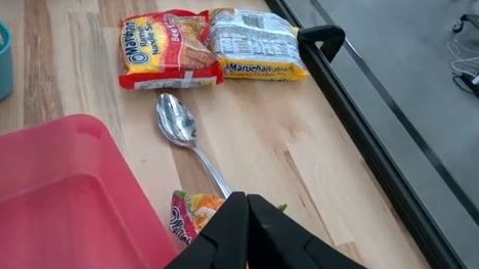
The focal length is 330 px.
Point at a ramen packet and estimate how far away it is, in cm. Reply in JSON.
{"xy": [169, 61], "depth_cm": 35.0}
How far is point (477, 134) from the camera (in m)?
2.101
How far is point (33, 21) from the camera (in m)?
0.391
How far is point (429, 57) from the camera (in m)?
2.517
